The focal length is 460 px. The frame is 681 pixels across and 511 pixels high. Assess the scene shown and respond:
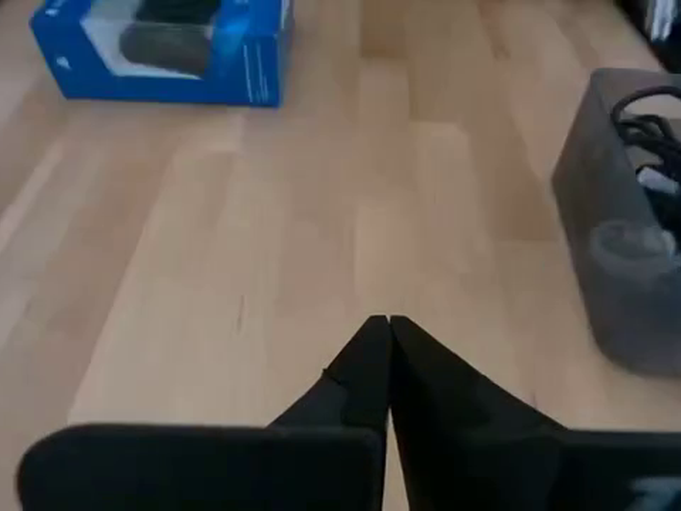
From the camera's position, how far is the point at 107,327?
269 millimetres

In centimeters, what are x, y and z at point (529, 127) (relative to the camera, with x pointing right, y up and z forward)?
(17.0, 11.5, 41.0)

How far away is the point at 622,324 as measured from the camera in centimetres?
25.7

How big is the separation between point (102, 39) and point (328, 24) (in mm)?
238

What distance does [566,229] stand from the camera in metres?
0.331

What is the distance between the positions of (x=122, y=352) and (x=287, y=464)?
258mm

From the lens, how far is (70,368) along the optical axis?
0.834 ft

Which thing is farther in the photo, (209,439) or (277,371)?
(277,371)

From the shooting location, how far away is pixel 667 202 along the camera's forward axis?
0.938 ft

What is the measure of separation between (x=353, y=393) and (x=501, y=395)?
0.022 m

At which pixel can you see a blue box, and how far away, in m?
(163,50), 0.363 m

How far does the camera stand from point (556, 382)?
269mm

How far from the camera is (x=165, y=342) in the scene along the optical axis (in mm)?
265

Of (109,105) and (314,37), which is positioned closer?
(109,105)

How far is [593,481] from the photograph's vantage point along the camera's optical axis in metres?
0.035

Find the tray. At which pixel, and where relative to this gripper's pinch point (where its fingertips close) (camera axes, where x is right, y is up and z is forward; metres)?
(639,304), offset (0.148, -0.006, 0.132)

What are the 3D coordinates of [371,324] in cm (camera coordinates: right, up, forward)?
(0.7, -1.5, 10.2)

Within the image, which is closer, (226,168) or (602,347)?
(602,347)
